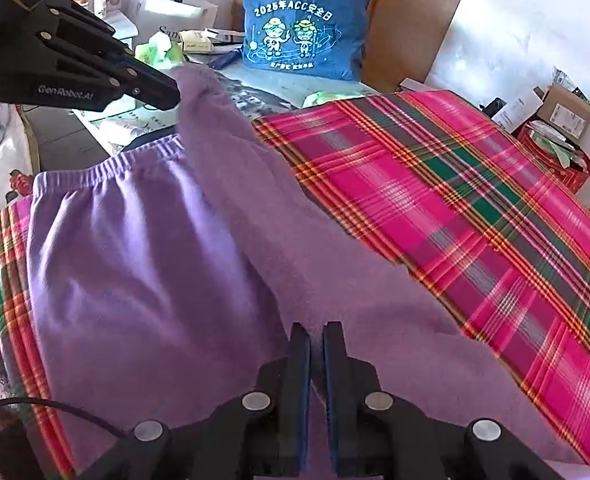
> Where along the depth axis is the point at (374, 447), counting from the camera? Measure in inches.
~2.6 inches
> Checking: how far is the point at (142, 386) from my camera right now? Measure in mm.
~184 millimetres
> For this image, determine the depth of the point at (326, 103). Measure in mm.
~432 millimetres
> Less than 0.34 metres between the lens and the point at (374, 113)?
Nope
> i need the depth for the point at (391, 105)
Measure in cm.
~47.2 centimetres
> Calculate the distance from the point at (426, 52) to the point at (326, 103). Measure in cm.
~115.0 centimetres
